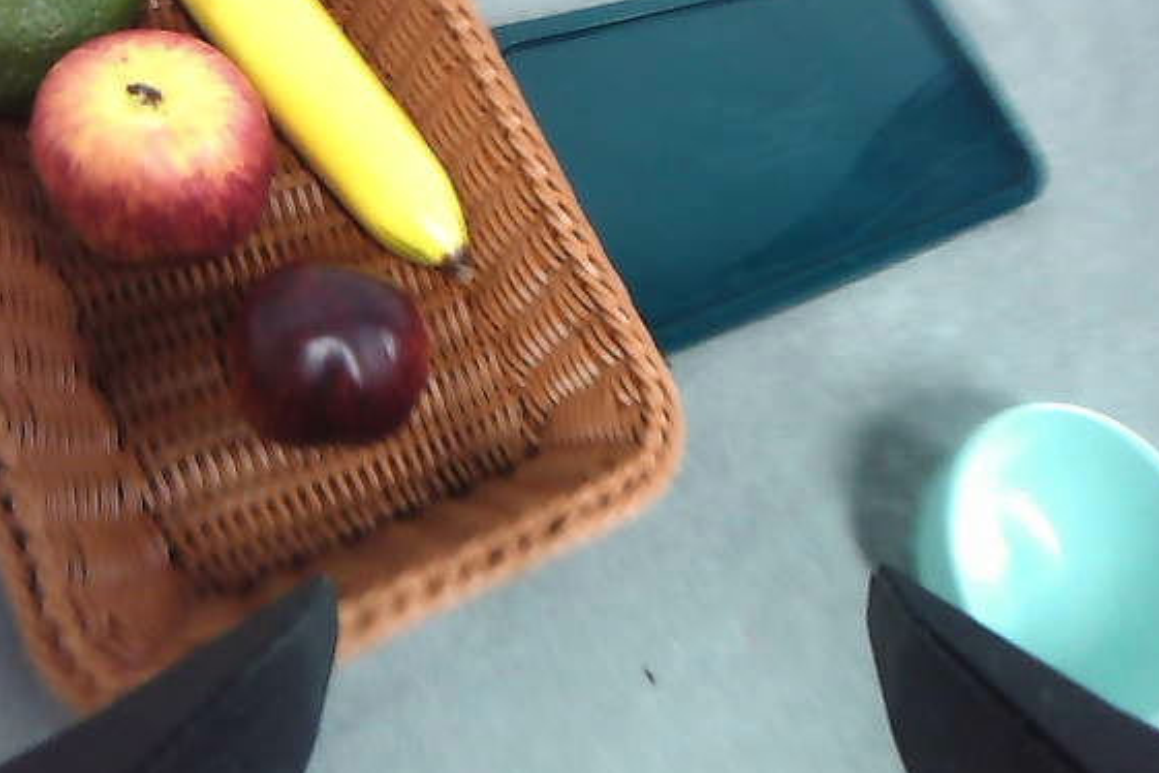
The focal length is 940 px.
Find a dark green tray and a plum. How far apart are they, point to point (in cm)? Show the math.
Dark green tray: at (771, 133), depth ≈ 44.4 cm
Plum: at (327, 339), depth ≈ 27.7 cm
Gap in the image plane ≈ 19.1 cm
Depth gap = 44.4 − 27.7 = 16.7 cm
Straight-line distance = √(gap in the image plane² + depth gap²) = √(19.1² + 16.7²) = 25.4 cm
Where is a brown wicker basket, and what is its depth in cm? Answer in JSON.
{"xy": [143, 521], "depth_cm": 29.7}
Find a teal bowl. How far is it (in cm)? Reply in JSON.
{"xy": [1060, 532], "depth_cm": 41.4}
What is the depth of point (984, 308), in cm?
44.9
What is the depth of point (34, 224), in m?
0.316
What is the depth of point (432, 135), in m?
0.359
